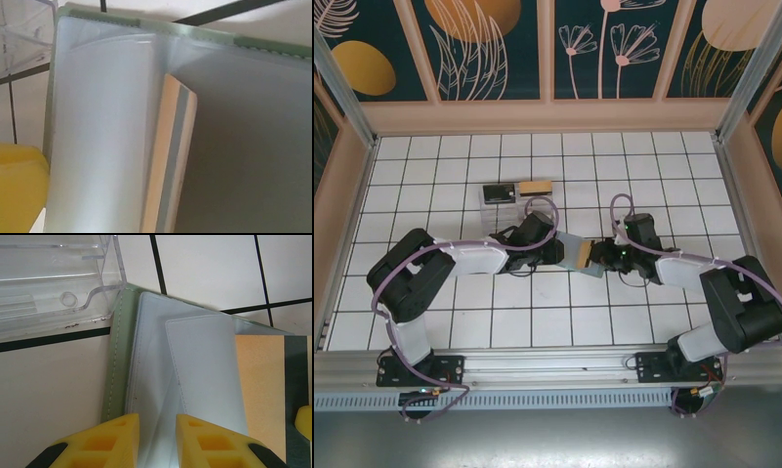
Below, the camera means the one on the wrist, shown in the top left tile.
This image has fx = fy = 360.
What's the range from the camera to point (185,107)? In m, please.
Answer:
Roughly 0.090 metres.
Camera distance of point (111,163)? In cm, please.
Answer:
I'd estimate 13.8 centimetres.
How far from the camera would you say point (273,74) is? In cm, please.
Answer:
Point (273,74) sits about 9.4 centimetres away.
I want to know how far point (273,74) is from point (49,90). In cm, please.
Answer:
Straight line: 12.5 centimetres.
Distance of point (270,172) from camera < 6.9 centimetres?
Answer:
no
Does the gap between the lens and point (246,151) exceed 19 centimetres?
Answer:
no
